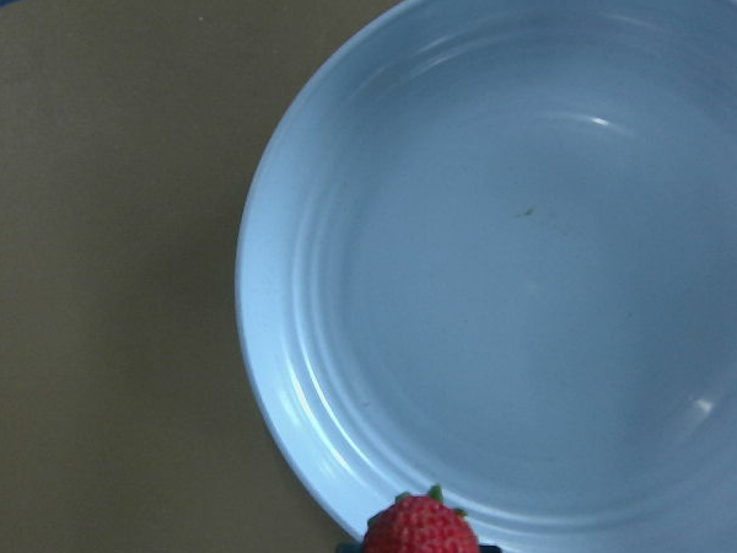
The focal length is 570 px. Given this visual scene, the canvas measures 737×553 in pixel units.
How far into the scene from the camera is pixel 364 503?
7.65 inches

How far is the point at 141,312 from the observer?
0.775ft

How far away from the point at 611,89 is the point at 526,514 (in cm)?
14.7

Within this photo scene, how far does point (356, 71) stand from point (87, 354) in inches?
6.39

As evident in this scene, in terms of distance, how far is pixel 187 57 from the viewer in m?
0.231

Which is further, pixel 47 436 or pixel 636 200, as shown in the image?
pixel 47 436

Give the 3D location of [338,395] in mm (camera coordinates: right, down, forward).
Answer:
(-11, 43, 207)

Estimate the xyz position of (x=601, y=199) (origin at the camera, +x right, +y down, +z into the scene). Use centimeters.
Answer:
(7.8, -2.6, 19.0)

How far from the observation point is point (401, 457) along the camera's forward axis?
0.668 ft

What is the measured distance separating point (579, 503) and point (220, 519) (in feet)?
0.449

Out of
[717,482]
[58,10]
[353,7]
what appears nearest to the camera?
[717,482]

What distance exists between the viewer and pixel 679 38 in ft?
0.573

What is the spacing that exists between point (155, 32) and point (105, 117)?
0.136ft

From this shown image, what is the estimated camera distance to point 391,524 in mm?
123

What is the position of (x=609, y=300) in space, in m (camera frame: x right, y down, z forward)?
(0.081, 0.008, 0.189)

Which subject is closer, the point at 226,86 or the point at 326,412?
the point at 326,412

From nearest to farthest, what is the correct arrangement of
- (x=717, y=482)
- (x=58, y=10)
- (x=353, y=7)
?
1. (x=717, y=482)
2. (x=353, y=7)
3. (x=58, y=10)

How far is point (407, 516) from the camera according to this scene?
0.123m

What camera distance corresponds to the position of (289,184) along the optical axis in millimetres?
202

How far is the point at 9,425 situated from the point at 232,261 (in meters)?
0.130

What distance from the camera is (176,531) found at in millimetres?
233

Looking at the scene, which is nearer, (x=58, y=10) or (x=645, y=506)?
(x=645, y=506)

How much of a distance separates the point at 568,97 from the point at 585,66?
0.036 feet
